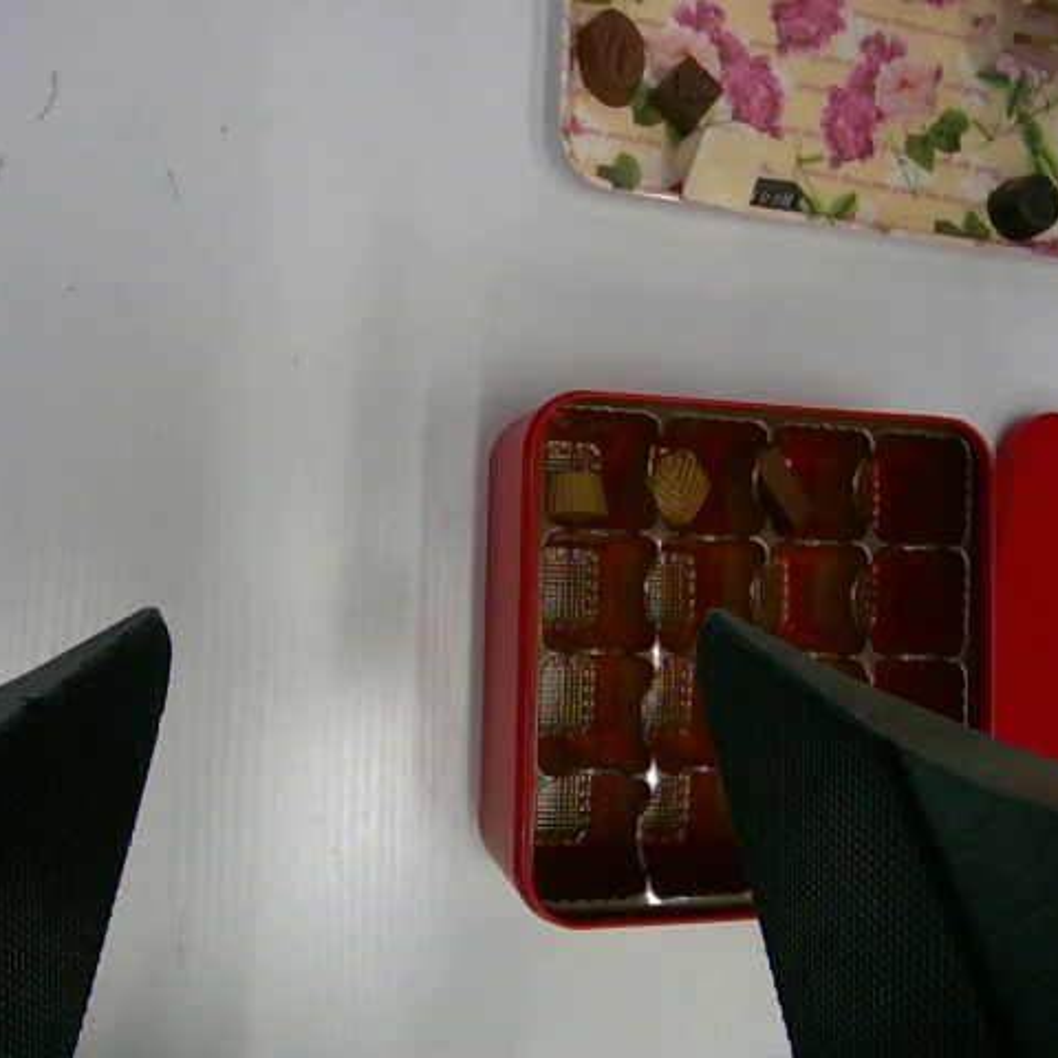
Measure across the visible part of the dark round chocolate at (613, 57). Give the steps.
Actual span ≈ 2.7 cm
Edges: (578, 57), (644, 57)
Span in the image = 644 - 578 = 66 px
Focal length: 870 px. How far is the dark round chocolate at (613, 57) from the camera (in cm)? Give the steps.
Distance = focal length * actual span / span in the image = 870 * 2.7 / 66 = 35.6 cm
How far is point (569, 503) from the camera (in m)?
0.328
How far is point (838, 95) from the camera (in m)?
0.375
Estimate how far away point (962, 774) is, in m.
0.079
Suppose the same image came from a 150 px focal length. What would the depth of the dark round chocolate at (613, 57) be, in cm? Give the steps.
Distance = focal length * actual span / span in the image = 150 * 2.7 / 66 = 6.1 cm
